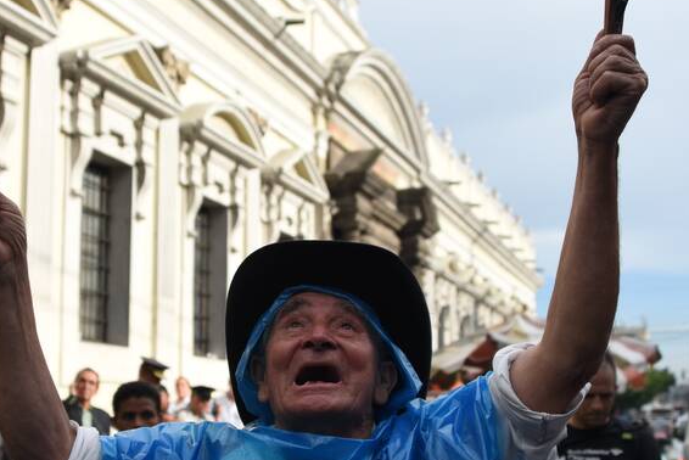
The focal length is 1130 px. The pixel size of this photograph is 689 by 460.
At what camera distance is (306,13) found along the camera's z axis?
20.5m

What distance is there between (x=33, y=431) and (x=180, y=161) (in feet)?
43.4

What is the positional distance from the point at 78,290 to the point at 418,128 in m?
16.8

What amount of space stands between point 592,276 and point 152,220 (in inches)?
495

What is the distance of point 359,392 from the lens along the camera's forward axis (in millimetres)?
2408

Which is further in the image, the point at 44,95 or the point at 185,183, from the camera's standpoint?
the point at 185,183

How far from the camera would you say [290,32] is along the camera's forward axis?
19632 millimetres

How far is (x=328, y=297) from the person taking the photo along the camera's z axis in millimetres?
2576

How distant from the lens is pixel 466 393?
232 cm

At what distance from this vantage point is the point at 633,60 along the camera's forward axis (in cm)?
215

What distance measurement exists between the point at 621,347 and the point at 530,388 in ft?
52.4

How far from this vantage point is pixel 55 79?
1206 centimetres

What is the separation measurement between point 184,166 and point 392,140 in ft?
36.3

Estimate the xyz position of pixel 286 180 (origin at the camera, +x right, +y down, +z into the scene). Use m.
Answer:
(-0.95, -0.81, 18.64)

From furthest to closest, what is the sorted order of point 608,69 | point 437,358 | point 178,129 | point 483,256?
point 483,256
point 437,358
point 178,129
point 608,69

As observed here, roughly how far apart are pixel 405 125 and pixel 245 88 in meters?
10.5

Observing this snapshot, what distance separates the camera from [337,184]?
20.9m

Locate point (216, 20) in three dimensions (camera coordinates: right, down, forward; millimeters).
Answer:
(-1834, -2989, 16215)

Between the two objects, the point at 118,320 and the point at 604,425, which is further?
the point at 118,320

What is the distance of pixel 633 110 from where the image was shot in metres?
2.12

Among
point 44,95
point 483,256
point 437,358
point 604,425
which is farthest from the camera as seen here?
point 483,256

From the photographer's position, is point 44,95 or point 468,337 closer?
point 44,95

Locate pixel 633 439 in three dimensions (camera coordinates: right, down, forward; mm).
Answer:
(1309, 957, 5261)
